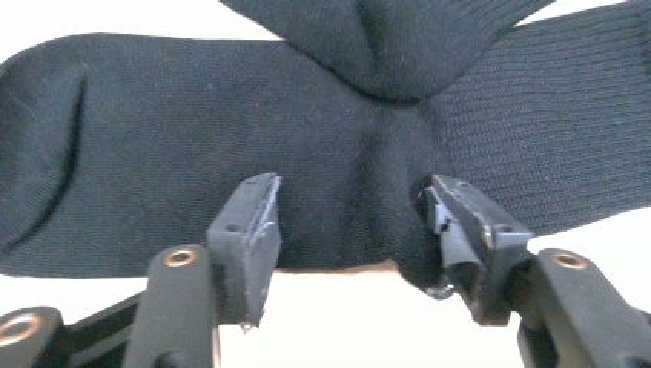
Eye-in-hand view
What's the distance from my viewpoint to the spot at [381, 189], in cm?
around 9.2 centimeters

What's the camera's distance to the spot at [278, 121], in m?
around 0.098 meters

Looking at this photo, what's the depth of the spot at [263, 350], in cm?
around 10.4 centimeters

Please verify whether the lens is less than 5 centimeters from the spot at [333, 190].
no

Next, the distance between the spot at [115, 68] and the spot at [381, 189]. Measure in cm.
around 8.7 centimeters

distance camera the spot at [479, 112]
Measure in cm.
around 9.7 centimeters

